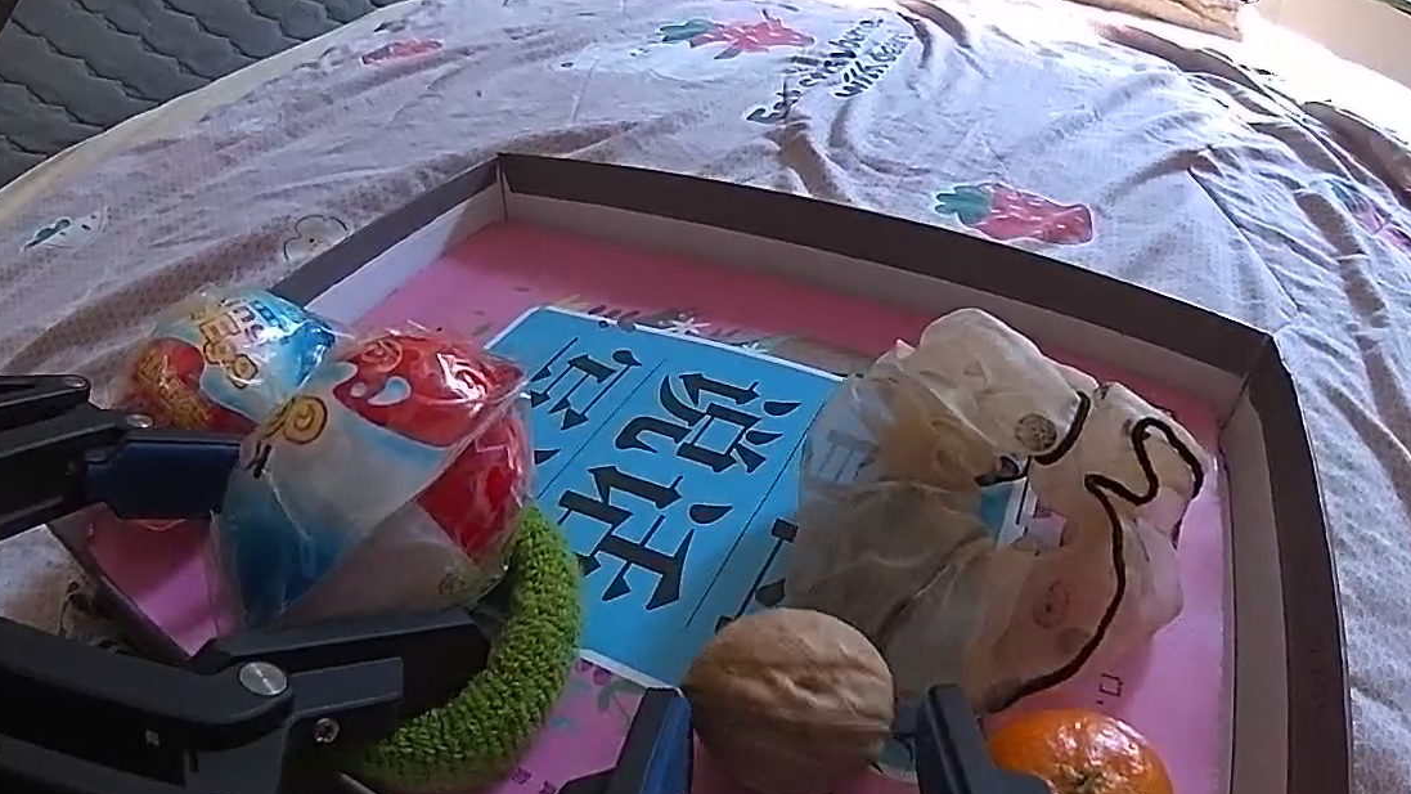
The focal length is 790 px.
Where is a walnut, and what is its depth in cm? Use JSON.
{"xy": [792, 701], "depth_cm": 11.9}
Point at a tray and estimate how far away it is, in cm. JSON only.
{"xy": [1288, 508], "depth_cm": 17.9}
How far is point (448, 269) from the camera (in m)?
0.265
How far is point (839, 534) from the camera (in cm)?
16.0
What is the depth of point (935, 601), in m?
0.148
